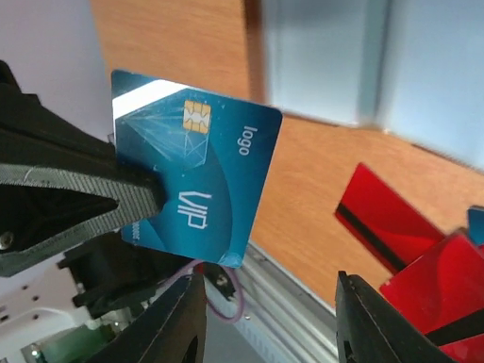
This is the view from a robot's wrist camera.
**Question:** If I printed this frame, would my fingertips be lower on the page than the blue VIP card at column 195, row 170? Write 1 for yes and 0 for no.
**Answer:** 1

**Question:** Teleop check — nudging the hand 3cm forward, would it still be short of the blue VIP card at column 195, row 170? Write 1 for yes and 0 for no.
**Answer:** 1

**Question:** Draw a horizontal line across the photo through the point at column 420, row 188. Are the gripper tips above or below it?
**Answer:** below

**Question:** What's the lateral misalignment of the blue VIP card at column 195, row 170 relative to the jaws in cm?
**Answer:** 2.7 left

